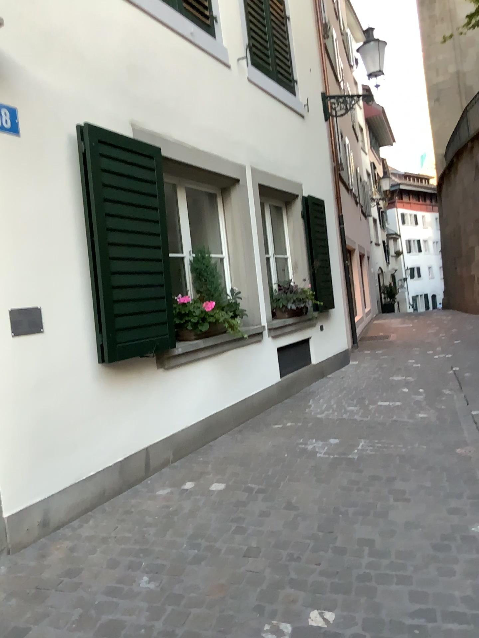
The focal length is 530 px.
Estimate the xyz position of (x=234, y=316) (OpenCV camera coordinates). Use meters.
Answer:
(-0.04, 0.04, 4.89)

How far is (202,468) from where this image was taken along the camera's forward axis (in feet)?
12.3

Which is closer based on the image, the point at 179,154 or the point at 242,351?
the point at 179,154

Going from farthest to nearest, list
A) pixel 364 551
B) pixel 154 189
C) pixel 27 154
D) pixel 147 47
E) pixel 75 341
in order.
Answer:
pixel 147 47 → pixel 154 189 → pixel 75 341 → pixel 27 154 → pixel 364 551

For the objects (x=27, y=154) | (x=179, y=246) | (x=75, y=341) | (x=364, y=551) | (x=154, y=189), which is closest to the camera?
(x=364, y=551)

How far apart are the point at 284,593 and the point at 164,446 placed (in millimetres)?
1860

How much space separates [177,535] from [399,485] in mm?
1383

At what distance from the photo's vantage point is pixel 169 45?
4.40 metres

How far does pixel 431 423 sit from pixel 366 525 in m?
1.89

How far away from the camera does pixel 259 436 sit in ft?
14.6

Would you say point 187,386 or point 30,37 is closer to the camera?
point 30,37

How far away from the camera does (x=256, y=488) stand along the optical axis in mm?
3316

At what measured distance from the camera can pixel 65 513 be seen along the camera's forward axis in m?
3.03

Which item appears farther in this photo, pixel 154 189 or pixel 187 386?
pixel 187 386

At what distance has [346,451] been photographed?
154 inches

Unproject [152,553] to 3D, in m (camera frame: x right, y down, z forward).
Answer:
(-0.42, 1.19, 2.61)

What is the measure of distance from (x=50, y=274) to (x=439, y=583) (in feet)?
8.23

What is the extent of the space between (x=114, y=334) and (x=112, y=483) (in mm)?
954

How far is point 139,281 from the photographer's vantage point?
364 cm

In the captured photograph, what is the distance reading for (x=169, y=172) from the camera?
4.66 metres

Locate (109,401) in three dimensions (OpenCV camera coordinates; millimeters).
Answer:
(-842, 585, 3475)

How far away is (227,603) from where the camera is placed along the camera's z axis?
2186 millimetres

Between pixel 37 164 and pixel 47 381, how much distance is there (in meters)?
1.24
